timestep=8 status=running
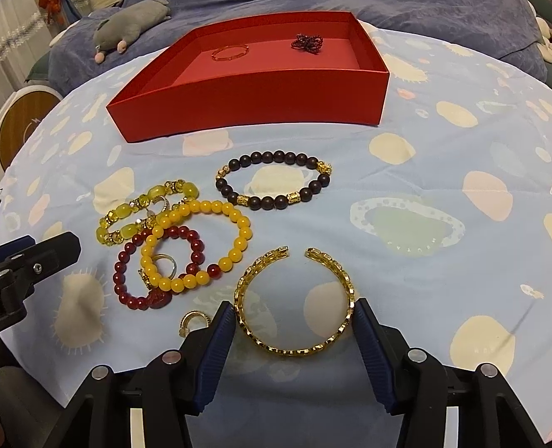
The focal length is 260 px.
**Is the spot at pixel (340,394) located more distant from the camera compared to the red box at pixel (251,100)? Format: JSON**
{"value": false}

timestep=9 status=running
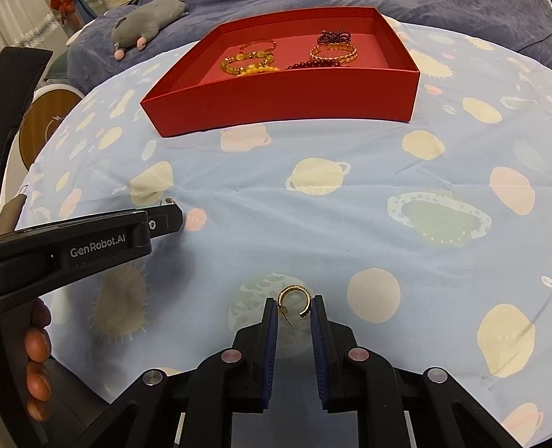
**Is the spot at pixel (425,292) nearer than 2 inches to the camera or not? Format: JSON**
{"value": false}

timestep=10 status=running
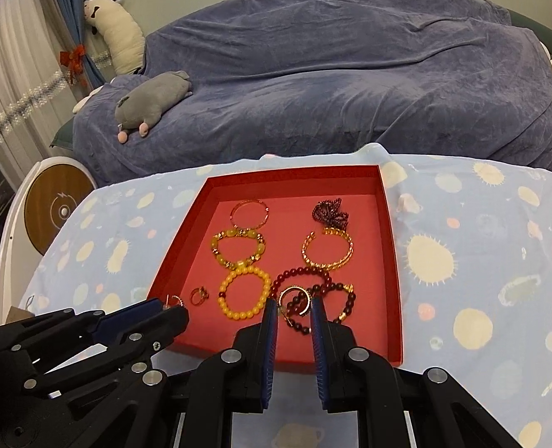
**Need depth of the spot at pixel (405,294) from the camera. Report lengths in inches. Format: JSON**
{"value_in": 8.9}

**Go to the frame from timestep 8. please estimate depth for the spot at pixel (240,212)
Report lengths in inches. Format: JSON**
{"value_in": 6.1}

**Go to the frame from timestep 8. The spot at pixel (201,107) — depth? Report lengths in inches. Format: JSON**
{"value_in": 7.5}

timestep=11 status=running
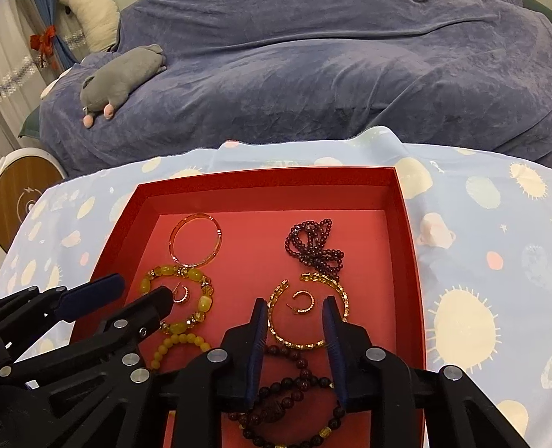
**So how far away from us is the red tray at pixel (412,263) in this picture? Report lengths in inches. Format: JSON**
{"value_in": 5.3}

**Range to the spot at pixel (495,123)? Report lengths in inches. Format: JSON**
{"value_in": 19.9}

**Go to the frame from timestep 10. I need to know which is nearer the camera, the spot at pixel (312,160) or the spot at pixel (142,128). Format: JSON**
{"value": "spot at pixel (312,160)"}

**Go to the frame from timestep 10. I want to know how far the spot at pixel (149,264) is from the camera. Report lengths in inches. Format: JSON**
{"value_in": 13.5}

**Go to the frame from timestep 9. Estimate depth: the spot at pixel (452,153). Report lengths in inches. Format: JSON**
{"value_in": 6.3}

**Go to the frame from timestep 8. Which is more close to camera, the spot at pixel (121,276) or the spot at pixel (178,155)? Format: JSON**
{"value": "spot at pixel (121,276)"}

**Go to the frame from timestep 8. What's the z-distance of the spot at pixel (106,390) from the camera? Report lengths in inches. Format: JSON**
{"value_in": 2.1}

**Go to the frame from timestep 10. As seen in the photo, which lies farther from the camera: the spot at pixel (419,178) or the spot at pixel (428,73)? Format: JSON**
{"value": "spot at pixel (428,73)"}

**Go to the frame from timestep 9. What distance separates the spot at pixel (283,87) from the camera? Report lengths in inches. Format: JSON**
{"value_in": 7.1}

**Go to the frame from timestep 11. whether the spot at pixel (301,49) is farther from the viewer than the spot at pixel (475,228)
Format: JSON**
{"value": true}

